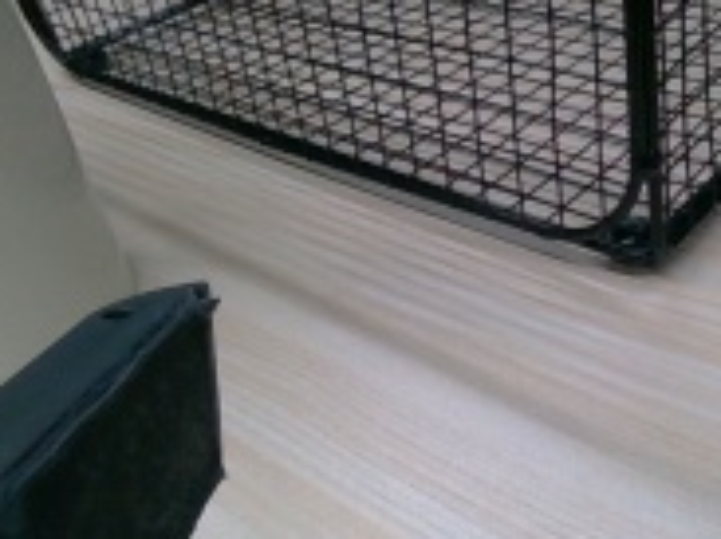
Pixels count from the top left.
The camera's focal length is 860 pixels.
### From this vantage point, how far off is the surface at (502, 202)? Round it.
26 centimetres

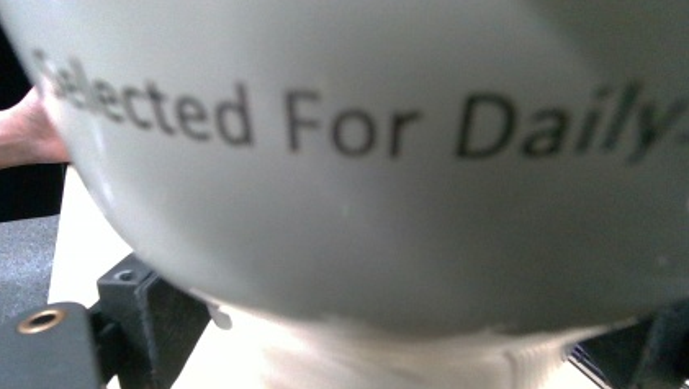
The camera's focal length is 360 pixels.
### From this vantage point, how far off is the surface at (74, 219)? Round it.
29 centimetres

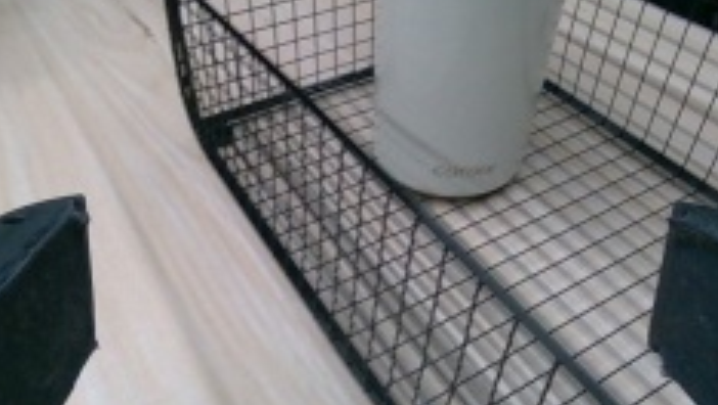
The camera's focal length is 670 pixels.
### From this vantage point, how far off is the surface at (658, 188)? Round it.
35 centimetres

